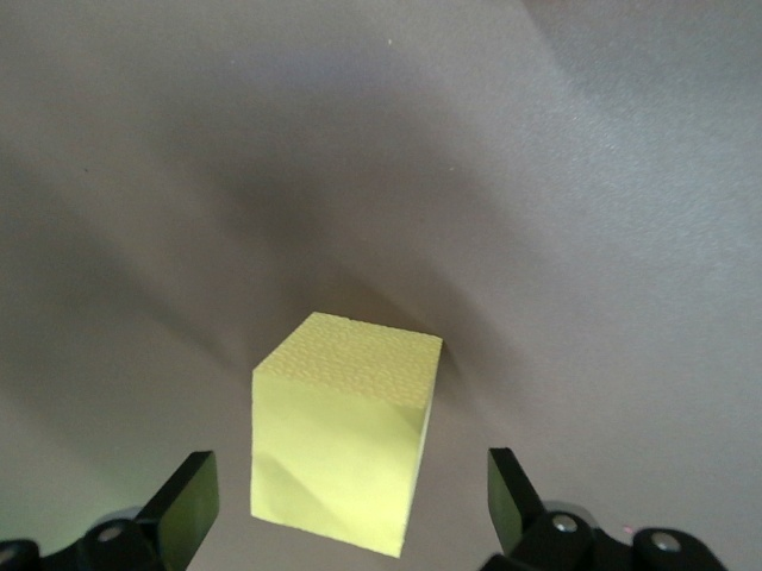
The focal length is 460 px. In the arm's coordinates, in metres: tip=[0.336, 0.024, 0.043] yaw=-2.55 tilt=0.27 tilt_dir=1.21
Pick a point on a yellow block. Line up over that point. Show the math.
Yellow block: at (342, 395)
Where the gripper would land: (353, 454)
Offset right in the image ≈ -0.001 m
Offset up in the image ≈ 0.027 m
Image right, in the arm's axes = (cos(yaw), sin(yaw)) = (cos(-2.55), sin(-2.55)) = (-0.830, -0.558)
Image up, in the arm's axes = (-sin(yaw), cos(yaw)) = (0.558, -0.830)
Move = offset right × image right + offset up × image up = -0.001 × (-0.830, -0.558) + 0.027 × (0.558, -0.830) = (0.016, -0.022) m
Goal = tip + move = (0.336, 0.024) + (0.016, -0.022) = (0.352, 0.002) m
Length of the move = √(0.016² + (-0.022)²) = 0.027 m
Already lined up (within 0.02 m)? 0.027 ≥ 0.02, so no
